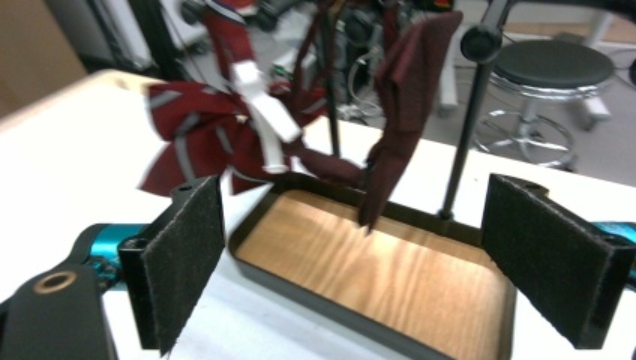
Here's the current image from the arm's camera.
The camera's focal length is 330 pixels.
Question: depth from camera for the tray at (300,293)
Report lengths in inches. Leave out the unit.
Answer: 8.7

